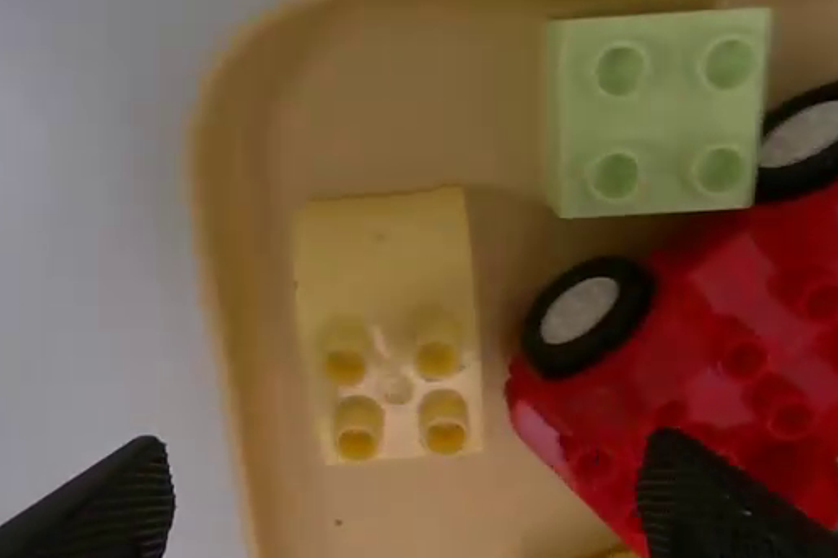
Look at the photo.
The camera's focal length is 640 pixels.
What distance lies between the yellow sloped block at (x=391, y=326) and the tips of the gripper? Around 25 mm, I'd say.
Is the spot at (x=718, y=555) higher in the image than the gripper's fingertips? No.
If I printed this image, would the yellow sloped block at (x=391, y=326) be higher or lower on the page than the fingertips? In the image, the yellow sloped block at (x=391, y=326) appears higher than the fingertips.
